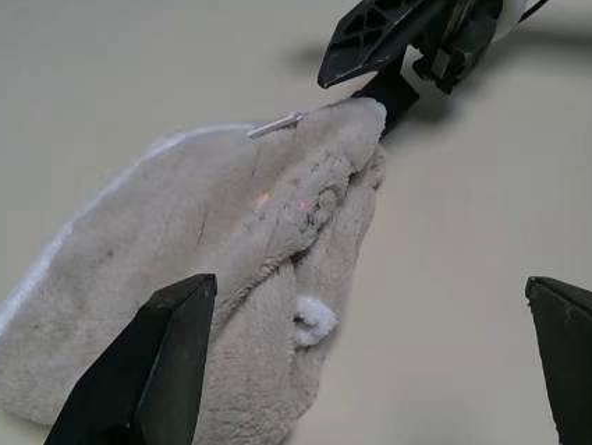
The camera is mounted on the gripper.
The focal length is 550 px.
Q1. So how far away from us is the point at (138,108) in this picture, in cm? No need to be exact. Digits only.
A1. 39

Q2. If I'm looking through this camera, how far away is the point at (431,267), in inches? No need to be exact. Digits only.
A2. 10

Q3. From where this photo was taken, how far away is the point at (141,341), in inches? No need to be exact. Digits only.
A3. 4

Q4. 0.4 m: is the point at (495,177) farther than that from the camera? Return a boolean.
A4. false

